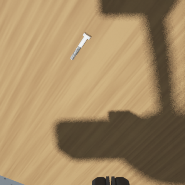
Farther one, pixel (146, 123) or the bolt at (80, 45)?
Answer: Pixel (146, 123).
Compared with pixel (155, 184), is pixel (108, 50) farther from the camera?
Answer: Nope.
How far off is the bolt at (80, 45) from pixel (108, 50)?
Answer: 22 millimeters.
